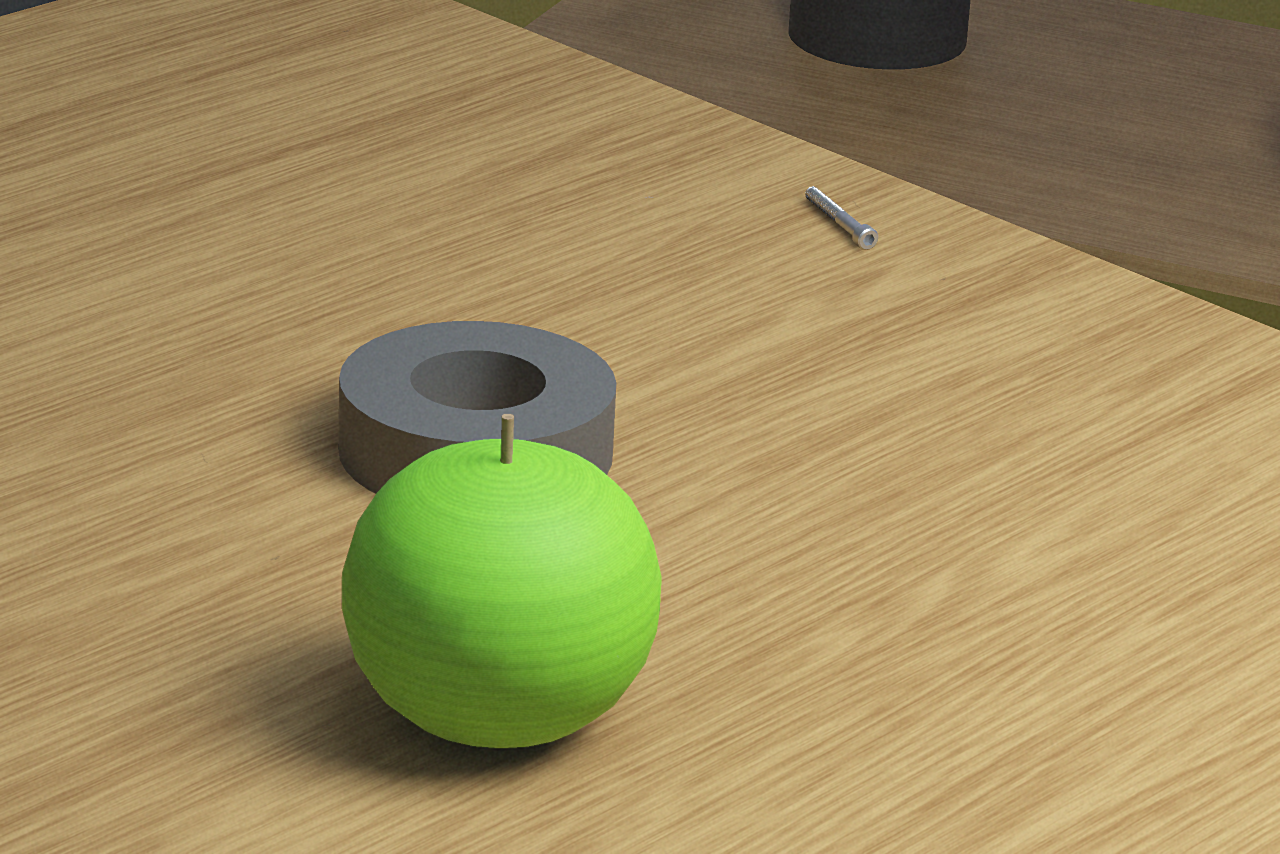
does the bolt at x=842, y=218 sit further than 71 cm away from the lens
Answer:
yes
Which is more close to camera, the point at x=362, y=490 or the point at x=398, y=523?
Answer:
the point at x=398, y=523
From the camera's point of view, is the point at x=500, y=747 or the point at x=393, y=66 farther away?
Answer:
the point at x=393, y=66
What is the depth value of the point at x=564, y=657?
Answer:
roughly 77.8 cm
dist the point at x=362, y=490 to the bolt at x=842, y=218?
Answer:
roughly 19.9 cm
